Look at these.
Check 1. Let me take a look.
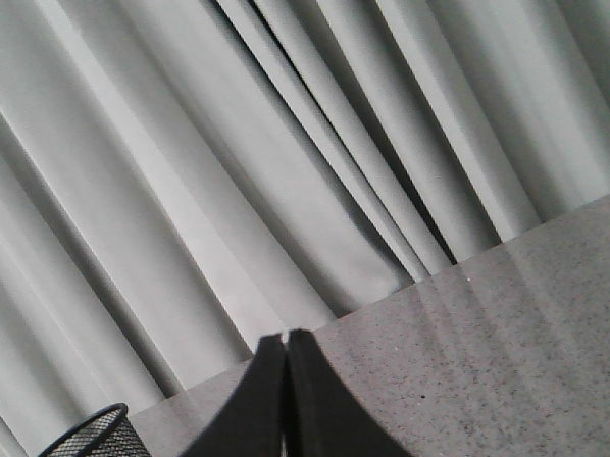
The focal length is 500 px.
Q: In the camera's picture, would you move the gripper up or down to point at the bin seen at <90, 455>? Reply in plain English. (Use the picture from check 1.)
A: That's a move down.
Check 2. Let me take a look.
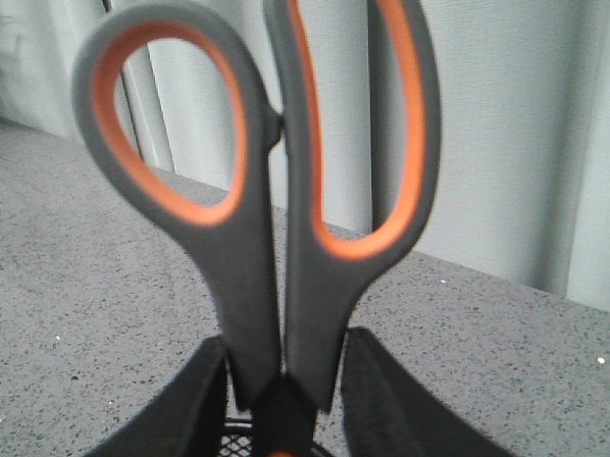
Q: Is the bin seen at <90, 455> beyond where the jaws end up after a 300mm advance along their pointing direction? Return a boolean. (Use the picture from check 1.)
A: False
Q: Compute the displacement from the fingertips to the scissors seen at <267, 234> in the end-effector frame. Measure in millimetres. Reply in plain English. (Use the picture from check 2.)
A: To get to the scissors seen at <267, 234>: 5mm left, 38mm up and 11mm back.
